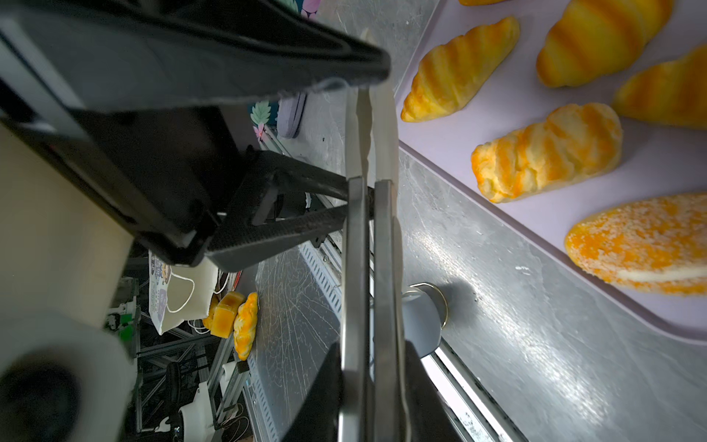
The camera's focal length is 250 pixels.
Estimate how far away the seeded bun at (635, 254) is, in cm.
16.3
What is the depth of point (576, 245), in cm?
20.1
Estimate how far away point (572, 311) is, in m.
0.226
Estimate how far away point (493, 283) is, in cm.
27.3
